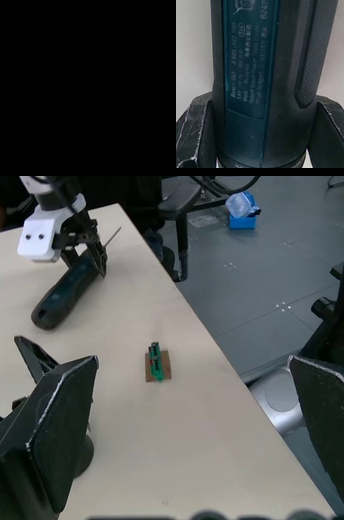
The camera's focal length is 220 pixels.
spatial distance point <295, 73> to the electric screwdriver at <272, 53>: 9 millimetres
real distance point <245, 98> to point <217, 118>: 17 millimetres
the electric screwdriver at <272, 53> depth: 58 millimetres
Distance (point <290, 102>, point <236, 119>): 18 millimetres
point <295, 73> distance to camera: 62 millimetres
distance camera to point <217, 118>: 75 millimetres
